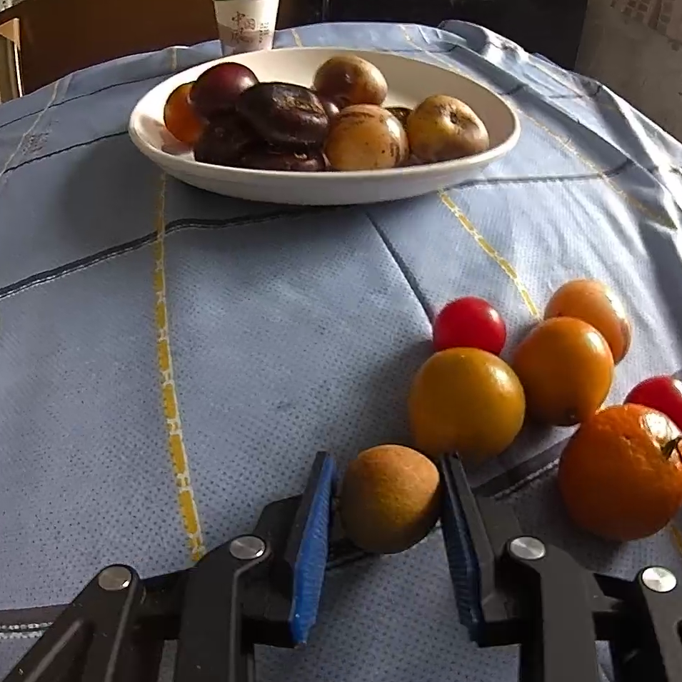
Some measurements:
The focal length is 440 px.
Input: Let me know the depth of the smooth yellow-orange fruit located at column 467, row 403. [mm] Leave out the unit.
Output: 122
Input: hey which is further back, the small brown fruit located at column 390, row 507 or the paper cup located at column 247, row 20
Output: paper cup
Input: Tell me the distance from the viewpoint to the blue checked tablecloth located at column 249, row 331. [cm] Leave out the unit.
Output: 16.5
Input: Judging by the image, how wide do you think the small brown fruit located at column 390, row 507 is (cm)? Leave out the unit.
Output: 2.6
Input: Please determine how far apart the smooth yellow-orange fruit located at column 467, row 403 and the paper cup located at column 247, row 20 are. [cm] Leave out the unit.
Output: 44.1
